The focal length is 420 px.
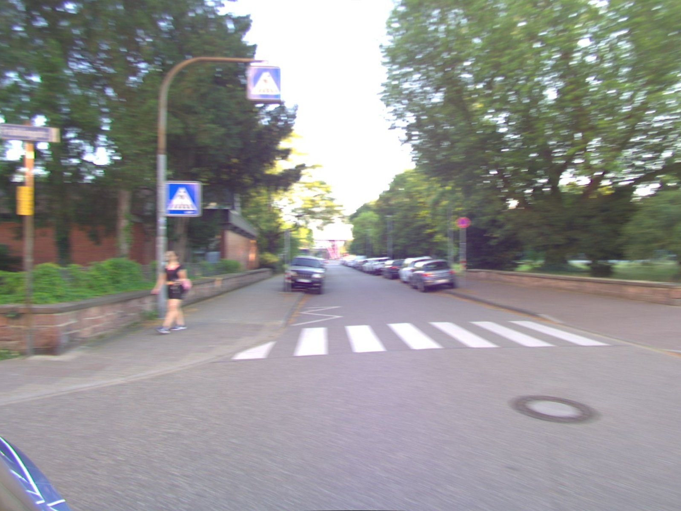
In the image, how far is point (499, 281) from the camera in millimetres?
21470

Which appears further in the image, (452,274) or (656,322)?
(452,274)

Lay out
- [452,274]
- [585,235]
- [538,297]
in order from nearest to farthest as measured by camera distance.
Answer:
[538,297] → [585,235] → [452,274]

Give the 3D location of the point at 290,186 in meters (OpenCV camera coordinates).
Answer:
(-2.33, -3.11, 19.83)

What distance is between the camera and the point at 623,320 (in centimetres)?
943

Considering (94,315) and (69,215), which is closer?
(94,315)

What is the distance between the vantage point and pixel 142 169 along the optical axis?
1165 cm

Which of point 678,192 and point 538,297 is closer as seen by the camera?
point 678,192

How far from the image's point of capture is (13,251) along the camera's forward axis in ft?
62.9

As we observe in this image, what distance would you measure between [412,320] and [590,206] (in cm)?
1006

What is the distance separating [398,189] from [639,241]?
4538cm

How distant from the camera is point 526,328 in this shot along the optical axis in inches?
354

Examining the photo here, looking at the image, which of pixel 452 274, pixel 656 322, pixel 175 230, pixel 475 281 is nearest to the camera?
pixel 656 322

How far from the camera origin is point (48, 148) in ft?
36.6

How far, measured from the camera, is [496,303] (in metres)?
13.7

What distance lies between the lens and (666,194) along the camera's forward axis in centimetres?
1198

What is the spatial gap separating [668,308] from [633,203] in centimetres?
624

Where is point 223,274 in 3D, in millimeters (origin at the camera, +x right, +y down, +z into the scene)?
(-5472, 886, 20153)

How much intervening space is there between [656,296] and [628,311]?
169cm

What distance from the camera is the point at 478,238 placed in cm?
2934

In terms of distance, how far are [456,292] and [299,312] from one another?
316 inches

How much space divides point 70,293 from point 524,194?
2203 centimetres

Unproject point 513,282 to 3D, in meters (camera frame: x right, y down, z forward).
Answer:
(8.23, 1.25, 19.89)
